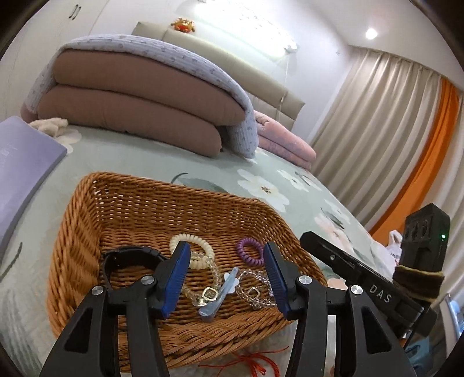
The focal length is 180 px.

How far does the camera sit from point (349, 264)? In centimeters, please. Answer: About 11.3 centimetres from the camera.
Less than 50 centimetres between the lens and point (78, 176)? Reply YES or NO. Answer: YES
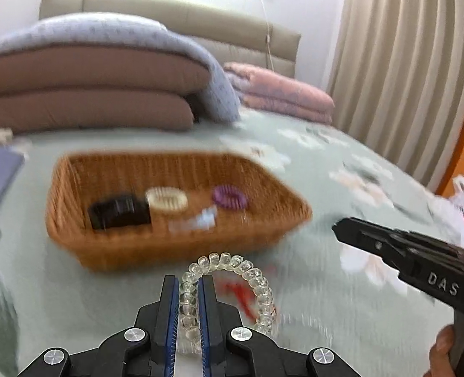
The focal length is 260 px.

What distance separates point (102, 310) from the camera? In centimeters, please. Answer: 18.9 centimetres or so.
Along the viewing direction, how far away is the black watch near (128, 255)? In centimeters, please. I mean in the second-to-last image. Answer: 14.1 centimetres.
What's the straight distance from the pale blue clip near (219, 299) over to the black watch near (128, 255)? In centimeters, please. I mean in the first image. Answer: It comes to 9.8 centimetres.
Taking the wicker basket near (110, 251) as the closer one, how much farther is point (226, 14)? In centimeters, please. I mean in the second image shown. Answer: 135.0 centimetres behind.
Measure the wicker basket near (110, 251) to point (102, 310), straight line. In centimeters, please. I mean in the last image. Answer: Straight line: 5.5 centimetres.
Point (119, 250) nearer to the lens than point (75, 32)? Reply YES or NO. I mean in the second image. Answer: YES
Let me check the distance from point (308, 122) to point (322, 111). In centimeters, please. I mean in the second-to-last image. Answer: Approximately 29.4 centimetres.
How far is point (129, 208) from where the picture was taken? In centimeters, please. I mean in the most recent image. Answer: Around 23.6 centimetres.
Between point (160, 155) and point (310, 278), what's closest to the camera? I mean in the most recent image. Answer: Point (310, 278), by the look of it.
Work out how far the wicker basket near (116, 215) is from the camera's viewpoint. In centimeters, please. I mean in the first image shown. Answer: 18.3 centimetres, roughly.
